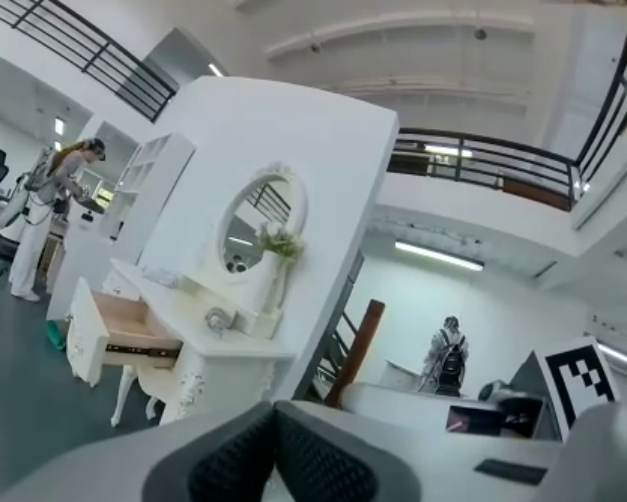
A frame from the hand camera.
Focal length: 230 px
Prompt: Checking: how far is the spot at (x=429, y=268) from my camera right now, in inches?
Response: 130.9 inches, roughly.

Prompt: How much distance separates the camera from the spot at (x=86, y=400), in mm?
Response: Maybe 641 millimetres.

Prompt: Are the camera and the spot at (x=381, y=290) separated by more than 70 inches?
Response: Yes

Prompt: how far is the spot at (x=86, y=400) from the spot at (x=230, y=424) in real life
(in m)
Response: Straight line: 1.420 metres.

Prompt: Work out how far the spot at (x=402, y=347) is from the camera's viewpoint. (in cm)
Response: Its depth is about 298.7 centimetres.

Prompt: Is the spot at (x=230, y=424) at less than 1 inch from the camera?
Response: No

